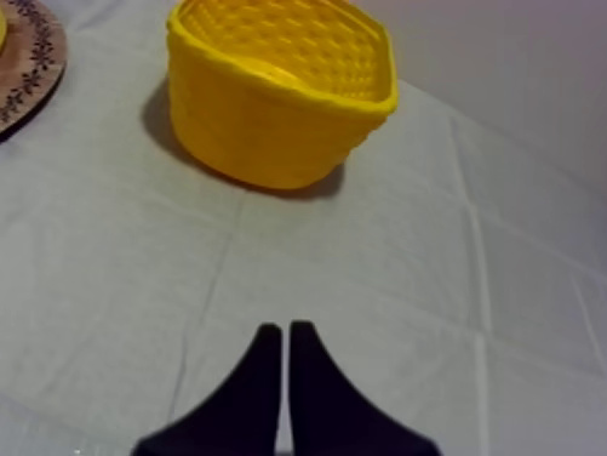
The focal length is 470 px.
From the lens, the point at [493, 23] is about 0.551 m away.
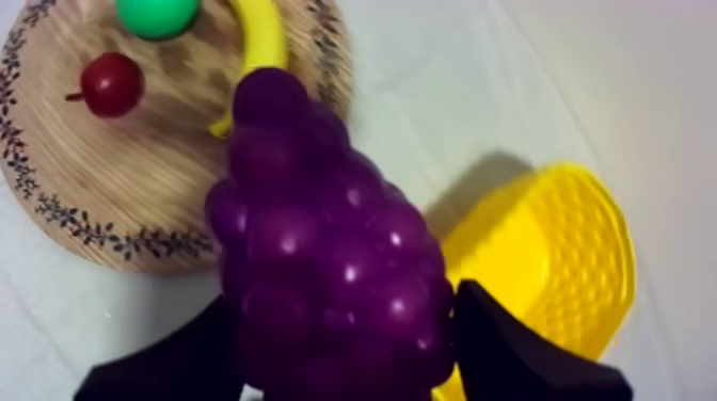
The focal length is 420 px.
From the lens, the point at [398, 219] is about 0.108 m away.
